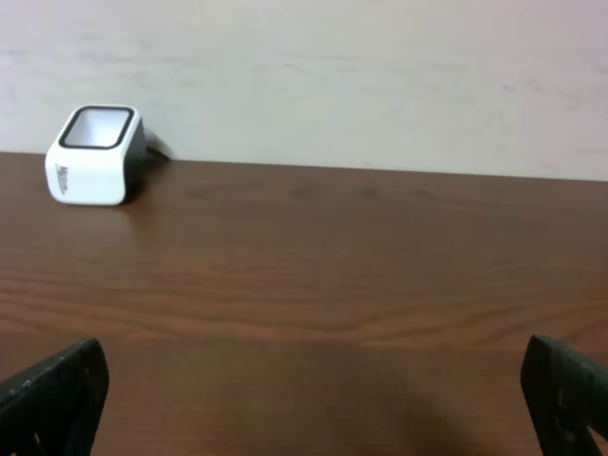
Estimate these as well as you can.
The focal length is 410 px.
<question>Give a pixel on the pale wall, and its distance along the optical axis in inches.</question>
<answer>(350, 63), 21.6 inches</answer>
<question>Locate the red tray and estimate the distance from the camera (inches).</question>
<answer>not in frame</answer>
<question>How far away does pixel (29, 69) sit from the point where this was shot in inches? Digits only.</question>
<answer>21.8</answer>
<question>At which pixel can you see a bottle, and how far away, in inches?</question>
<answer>no bottle visible</answer>
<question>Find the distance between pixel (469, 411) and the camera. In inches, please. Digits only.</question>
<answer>10.7</answer>
